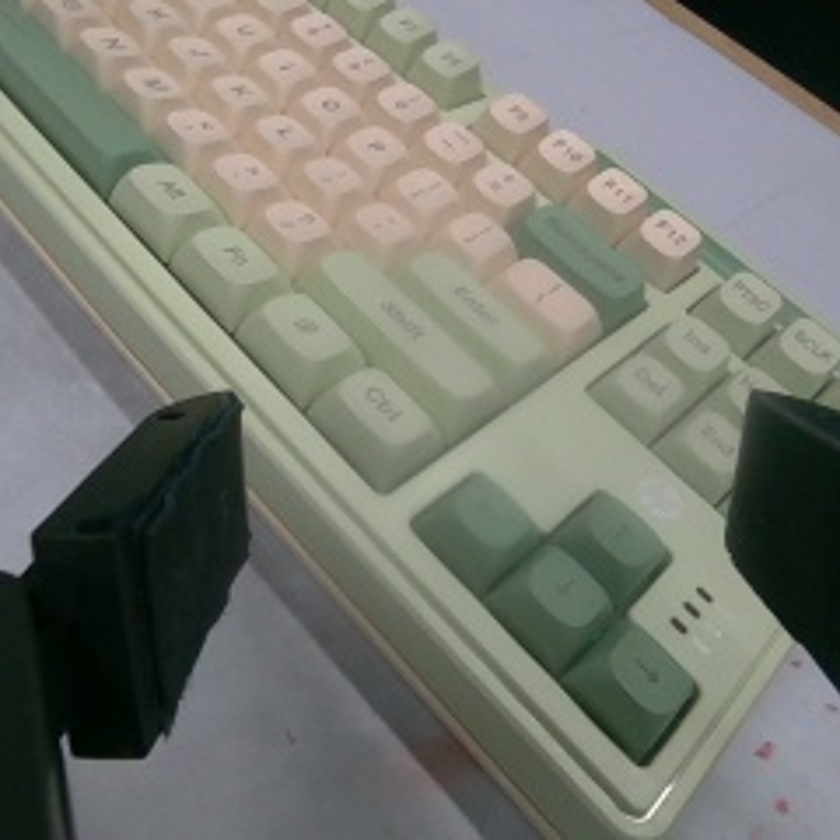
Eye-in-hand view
When the Ctrl key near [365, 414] is moved to the keyboard near [355, 246], is the motion up or down in the image?
A) up
B) down
A
Please say whether the Ctrl key is narrow enough for gripper fingers that open to 0.05m.
A) No
B) Yes
B
